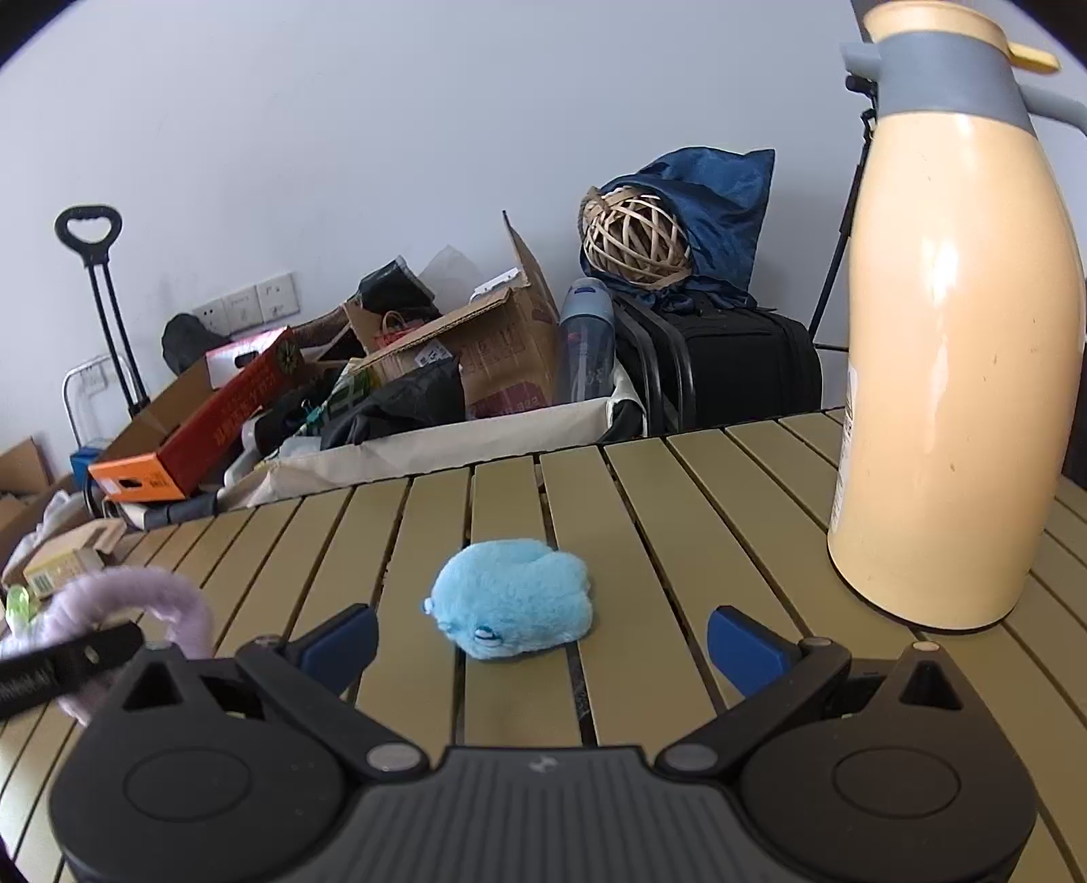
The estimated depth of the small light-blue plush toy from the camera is 0.243 metres.
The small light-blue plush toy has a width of 0.090 metres.
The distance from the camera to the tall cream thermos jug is 0.176 metres.
